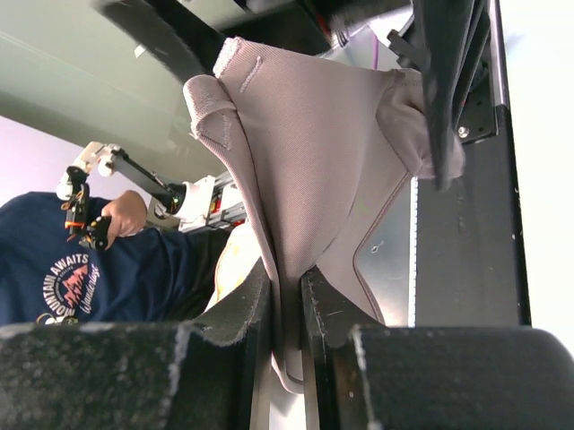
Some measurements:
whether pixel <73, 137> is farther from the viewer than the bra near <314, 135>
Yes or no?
Yes.
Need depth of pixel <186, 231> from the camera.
106.0 cm.
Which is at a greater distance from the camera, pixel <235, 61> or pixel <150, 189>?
Pixel <150, 189>.
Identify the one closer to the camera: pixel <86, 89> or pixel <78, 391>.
Pixel <78, 391>.
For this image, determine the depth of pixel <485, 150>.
44.3 cm.
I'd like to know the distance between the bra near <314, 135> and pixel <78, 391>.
10.6 cm.
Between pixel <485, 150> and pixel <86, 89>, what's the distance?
178.4 cm.
